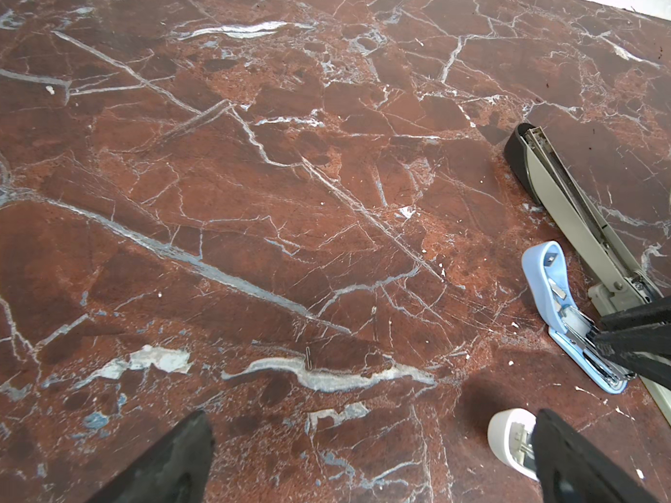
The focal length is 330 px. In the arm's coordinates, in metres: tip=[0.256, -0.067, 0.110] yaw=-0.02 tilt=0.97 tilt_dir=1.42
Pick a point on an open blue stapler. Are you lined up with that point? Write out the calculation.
Open blue stapler: pixel (542, 282)
Where the gripper would land if lowered straight down: (332, 431)
Gap right in the image ≈ 0.123 m
Gap up in the image ≈ 0.076 m
Image right, in the arm's axes = (cos(yaw), sin(yaw)) = (cos(-0.02), sin(-0.02)) = (1.000, -0.020)
Image up, in the arm's axes = (-sin(yaw), cos(yaw)) = (0.020, 1.000)
Move = gap right * image right + gap up * image up = 0.123 * (1.000, -0.020) + 0.076 * (0.020, 1.000) = (0.125, 0.074) m
Goal = tip + move = (0.256, -0.067) + (0.125, 0.074) = (0.381, 0.007) m
Length of the move = sqrt(0.125^2 + 0.074^2) = 0.145 m
Lined up (within 0.02 m)? 0.145 >= 0.02, so no
